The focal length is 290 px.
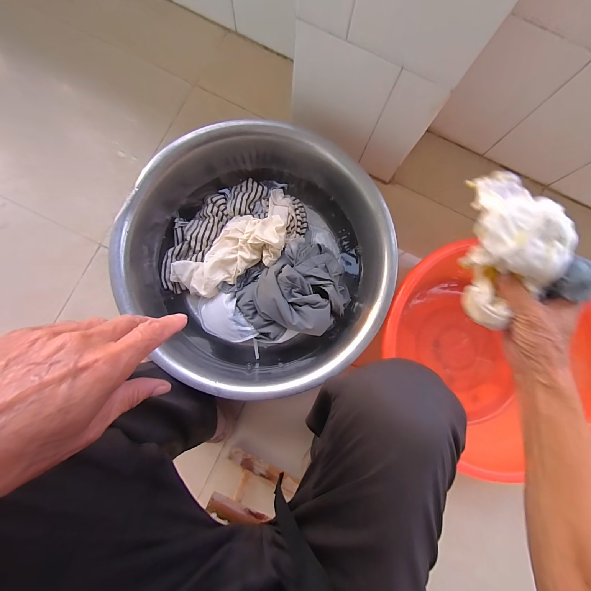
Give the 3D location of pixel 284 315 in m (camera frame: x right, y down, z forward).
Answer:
(-0.023, 0.042, 0.591)

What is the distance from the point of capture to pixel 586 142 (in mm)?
673

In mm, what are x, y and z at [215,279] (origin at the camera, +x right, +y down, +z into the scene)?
(-176, -35, 625)

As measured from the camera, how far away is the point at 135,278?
60.0 centimetres

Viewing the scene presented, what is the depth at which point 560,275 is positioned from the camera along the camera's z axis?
31.1 centimetres

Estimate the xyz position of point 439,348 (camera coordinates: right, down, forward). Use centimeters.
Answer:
(37.5, 13.9, 74.4)

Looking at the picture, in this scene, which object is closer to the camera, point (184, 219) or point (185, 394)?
point (185, 394)

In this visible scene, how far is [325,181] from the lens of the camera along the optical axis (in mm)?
676

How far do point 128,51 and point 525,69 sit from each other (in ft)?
3.27

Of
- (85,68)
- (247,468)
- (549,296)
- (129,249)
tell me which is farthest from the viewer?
(85,68)

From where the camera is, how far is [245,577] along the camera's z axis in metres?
0.32

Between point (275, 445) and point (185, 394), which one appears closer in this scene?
point (185, 394)

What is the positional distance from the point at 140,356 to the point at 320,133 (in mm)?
707

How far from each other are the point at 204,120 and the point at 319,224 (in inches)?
17.75

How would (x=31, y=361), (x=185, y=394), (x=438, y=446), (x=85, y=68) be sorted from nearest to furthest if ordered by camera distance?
(x=31, y=361) < (x=438, y=446) < (x=185, y=394) < (x=85, y=68)

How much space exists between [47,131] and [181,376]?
821 millimetres

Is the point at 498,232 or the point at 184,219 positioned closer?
the point at 498,232

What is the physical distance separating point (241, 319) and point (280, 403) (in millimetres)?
252

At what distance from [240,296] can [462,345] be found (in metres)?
0.57

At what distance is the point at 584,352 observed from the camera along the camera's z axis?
24.64 inches

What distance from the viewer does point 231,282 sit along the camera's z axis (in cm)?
65.0

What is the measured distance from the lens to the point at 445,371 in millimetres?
745

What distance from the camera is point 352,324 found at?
0.63 m
